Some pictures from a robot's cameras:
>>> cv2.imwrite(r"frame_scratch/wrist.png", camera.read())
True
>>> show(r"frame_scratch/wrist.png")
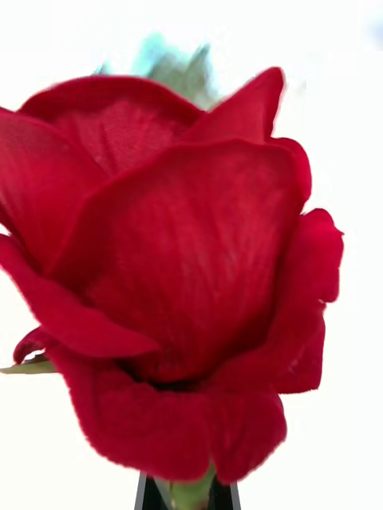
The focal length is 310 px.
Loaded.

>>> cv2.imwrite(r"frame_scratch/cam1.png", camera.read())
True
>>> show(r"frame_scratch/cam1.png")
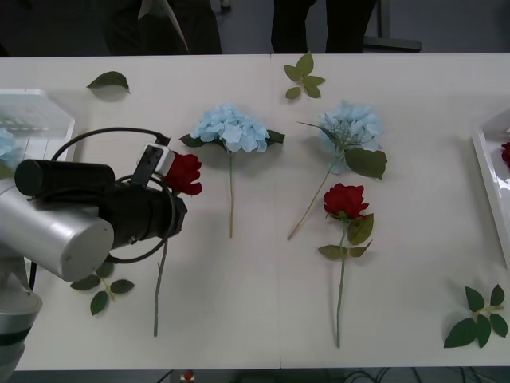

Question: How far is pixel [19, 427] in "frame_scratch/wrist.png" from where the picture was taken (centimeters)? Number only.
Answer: 20.5

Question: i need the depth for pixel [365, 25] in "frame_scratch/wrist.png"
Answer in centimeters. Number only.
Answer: 28.0

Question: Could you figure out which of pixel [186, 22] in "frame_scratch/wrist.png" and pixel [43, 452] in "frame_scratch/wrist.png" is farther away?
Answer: pixel [186, 22] in "frame_scratch/wrist.png"

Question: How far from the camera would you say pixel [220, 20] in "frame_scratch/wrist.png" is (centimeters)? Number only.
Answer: 25.9

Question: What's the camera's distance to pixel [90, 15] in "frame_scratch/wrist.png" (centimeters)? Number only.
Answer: 24.2

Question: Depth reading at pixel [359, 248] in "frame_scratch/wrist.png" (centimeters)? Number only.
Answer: 25.7

